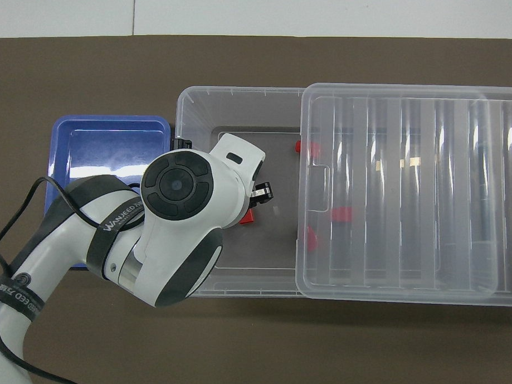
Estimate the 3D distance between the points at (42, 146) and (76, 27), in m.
0.298
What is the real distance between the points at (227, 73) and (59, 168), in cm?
43.1
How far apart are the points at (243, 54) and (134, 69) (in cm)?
25.5
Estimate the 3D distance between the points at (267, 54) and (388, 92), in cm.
33.6
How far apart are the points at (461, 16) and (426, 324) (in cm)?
71.6
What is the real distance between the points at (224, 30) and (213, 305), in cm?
63.3
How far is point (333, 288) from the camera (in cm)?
66.6
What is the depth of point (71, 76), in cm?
88.8
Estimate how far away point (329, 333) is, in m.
0.821
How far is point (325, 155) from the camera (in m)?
0.692
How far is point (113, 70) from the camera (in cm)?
88.8
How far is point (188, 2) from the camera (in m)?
0.914
